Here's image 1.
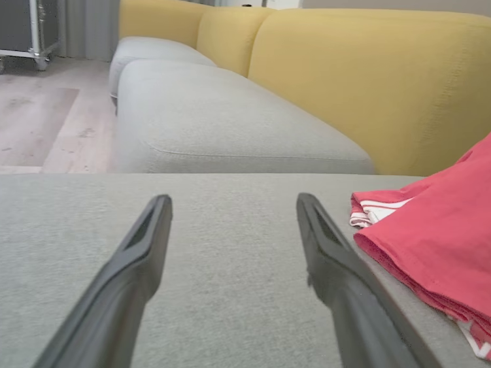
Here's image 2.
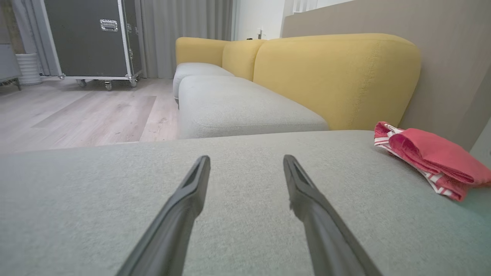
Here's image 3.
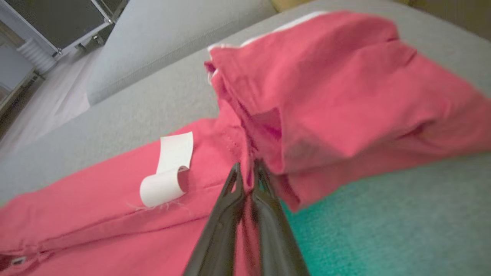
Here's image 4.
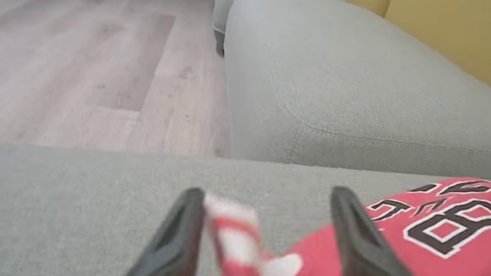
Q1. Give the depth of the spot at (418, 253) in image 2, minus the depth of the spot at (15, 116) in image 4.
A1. -82.6 centimetres

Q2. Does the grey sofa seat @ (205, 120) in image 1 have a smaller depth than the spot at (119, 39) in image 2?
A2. yes

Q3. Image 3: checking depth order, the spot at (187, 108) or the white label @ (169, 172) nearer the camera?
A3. the white label @ (169, 172)

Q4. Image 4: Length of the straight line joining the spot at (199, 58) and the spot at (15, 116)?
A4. approx. 80.2 centimetres

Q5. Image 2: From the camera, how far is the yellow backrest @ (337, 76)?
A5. approx. 75.8 centimetres

